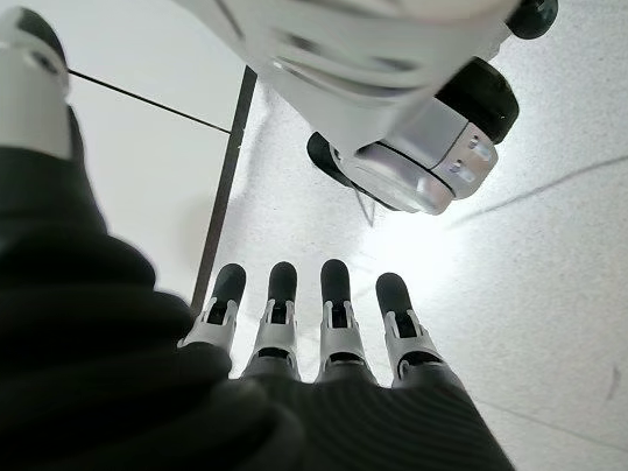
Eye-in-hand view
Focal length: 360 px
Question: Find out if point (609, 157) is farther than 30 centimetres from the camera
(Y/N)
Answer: Y

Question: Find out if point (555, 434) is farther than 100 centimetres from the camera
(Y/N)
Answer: N

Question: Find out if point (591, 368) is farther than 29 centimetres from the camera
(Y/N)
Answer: Y

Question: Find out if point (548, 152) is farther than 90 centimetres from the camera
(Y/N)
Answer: N

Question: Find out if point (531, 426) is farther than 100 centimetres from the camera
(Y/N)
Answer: N

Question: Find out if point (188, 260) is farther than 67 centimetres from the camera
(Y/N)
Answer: N

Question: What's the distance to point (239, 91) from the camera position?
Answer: 52.2 centimetres

